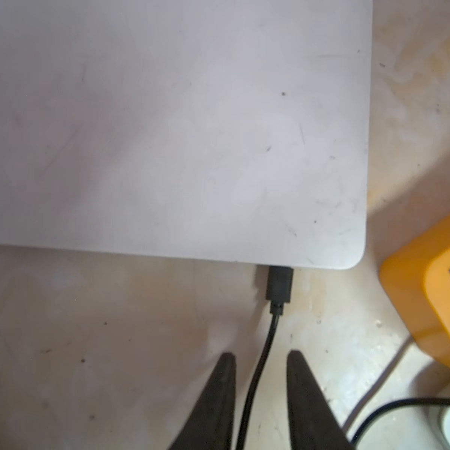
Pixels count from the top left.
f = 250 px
The horizontal offset in the image from the tool tip to the white laptop at [128, 116] is 55 mm left.
In the wrist view, the vertical jog that puts the tool tip in line with the white laptop at [128, 116] is 77 mm up.
Along the tool axis, the white laptop at [128, 116] sits beyond the tool tip by 53 mm.
